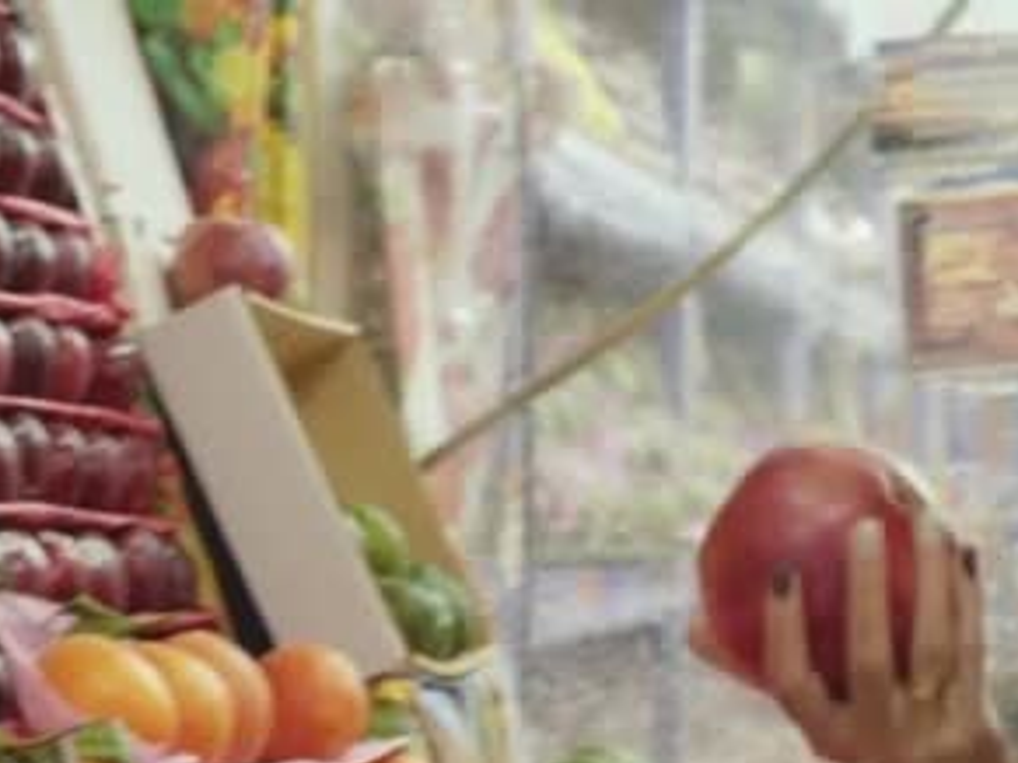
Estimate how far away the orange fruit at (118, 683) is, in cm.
234.6
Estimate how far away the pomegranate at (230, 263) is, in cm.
326.8
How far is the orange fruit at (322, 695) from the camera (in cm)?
268.4
